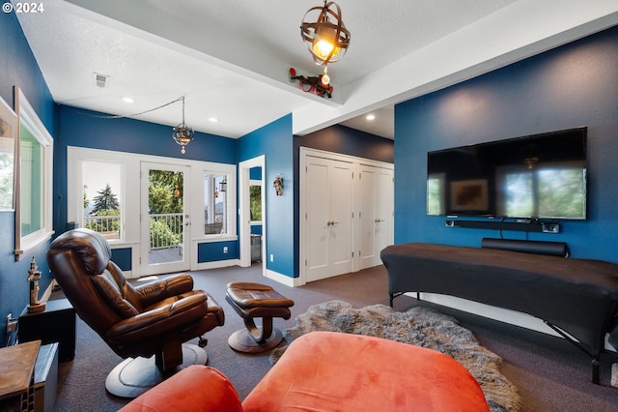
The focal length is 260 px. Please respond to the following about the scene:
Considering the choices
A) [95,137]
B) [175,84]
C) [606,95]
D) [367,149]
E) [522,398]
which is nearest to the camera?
[522,398]

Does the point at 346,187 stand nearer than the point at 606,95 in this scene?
No

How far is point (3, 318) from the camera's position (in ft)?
5.82

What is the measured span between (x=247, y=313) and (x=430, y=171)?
2561 mm

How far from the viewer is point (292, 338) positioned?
2432 millimetres

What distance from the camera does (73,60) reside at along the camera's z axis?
2.67 metres

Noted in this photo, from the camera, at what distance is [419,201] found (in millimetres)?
3340

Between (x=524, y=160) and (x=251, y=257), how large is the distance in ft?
16.2

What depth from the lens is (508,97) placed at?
8.61 ft

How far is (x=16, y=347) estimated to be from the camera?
1.27m

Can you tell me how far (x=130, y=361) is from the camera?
6.78 feet

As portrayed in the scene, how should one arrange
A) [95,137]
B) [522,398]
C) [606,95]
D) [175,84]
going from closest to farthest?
[522,398] < [606,95] < [175,84] < [95,137]

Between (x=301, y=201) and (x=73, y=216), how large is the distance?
3495 millimetres

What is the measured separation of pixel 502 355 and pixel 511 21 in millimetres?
2666

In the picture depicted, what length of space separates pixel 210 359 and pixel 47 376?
3.40 feet

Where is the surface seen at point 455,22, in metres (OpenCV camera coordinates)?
(1.23, -1.54, 2.18)

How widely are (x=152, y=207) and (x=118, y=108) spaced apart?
1746 mm

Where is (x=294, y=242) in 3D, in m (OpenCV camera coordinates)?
(-0.22, 0.58, 4.16)

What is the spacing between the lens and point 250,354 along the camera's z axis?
7.23 feet

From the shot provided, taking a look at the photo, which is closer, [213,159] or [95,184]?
[95,184]

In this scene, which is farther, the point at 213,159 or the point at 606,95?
the point at 213,159

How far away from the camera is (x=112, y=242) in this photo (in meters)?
4.30

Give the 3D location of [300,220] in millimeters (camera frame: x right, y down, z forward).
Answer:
(-134, 244, 4242)
